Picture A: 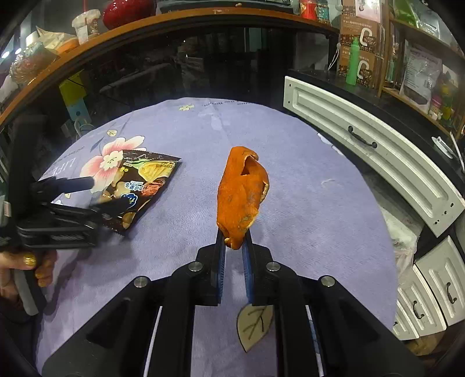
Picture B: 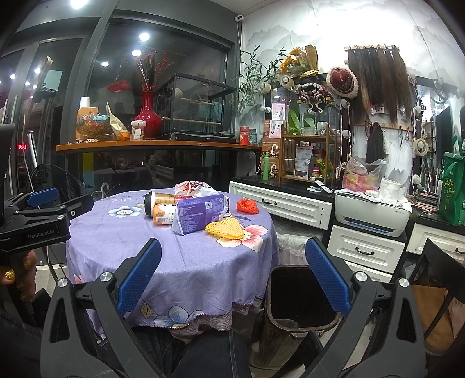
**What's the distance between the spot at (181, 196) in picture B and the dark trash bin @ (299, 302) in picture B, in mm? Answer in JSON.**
{"value_mm": 625}

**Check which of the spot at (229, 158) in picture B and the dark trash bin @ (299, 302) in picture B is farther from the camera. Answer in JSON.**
{"value": "spot at (229, 158) in picture B"}

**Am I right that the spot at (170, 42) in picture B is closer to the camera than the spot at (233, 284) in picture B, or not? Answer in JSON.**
{"value": false}

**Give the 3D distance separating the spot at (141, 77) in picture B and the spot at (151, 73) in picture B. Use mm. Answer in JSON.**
{"value_mm": 111}

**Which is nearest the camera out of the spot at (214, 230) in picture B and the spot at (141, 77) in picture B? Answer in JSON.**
{"value": "spot at (214, 230) in picture B"}

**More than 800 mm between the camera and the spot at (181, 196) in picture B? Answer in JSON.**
{"value": false}

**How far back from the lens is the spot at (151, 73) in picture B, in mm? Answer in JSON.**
{"value_mm": 1045}

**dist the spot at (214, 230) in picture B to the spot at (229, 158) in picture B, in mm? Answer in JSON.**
{"value_mm": 1503}

